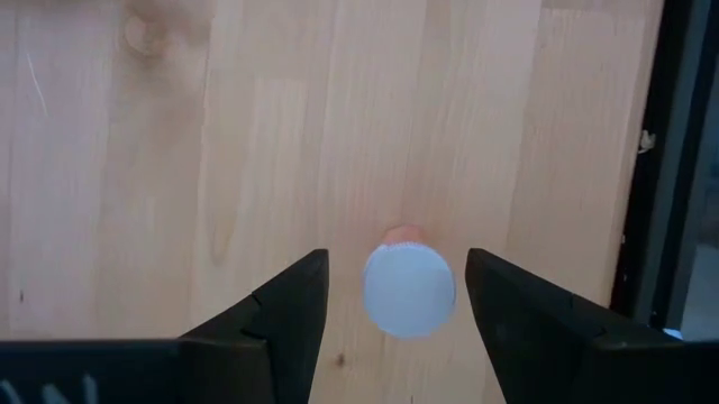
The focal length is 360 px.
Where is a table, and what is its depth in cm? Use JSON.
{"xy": [169, 168], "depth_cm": 16.9}
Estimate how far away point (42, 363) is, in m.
0.04
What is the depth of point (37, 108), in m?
0.17
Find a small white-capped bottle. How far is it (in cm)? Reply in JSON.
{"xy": [409, 288], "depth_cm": 10.1}
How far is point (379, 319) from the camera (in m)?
0.10
